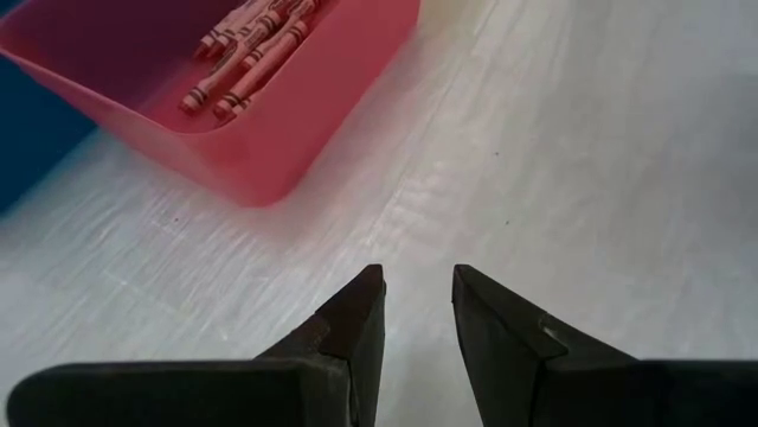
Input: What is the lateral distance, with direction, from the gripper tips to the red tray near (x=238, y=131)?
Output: left: 6.0 centimeters
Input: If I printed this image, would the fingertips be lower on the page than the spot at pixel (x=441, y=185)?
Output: yes
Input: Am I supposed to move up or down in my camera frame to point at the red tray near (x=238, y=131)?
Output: up
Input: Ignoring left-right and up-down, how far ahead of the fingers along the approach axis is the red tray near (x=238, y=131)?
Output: roughly 3.9 centimeters
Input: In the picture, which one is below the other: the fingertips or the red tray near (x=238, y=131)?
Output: the fingertips
